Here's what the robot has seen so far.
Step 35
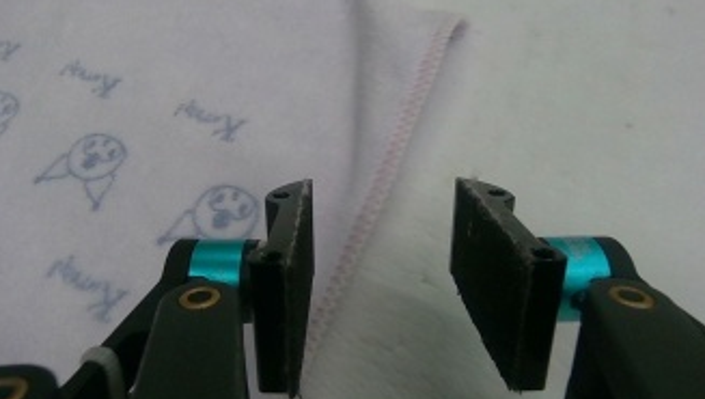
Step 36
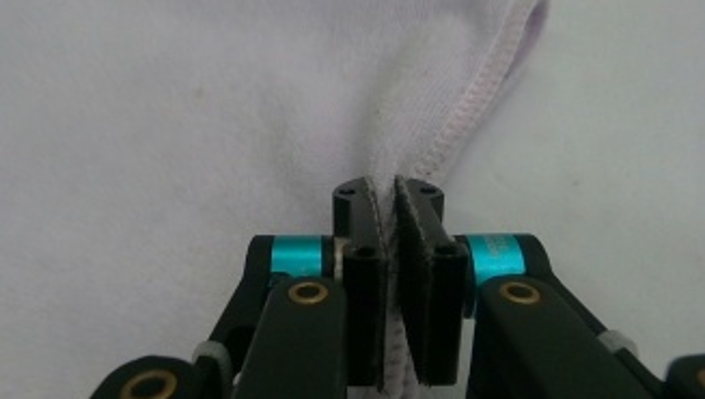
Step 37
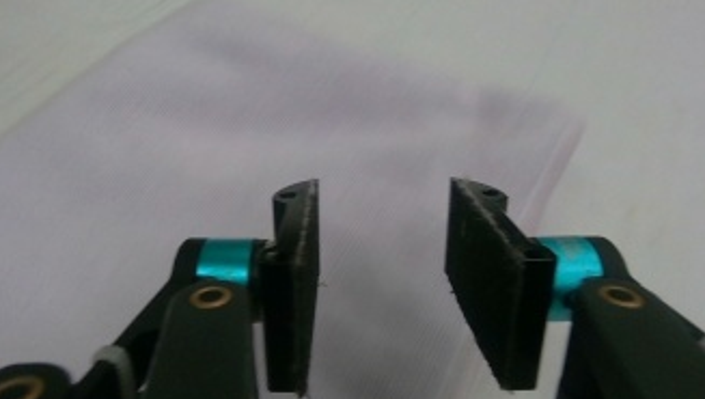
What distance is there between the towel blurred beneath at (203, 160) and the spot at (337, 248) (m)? 0.072 m
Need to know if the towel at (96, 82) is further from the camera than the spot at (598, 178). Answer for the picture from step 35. yes
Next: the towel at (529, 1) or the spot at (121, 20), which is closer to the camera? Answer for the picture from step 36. the towel at (529, 1)
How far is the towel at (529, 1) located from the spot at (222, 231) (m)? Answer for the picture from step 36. 0.118 m
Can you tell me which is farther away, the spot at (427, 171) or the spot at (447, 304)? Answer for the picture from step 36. the spot at (427, 171)
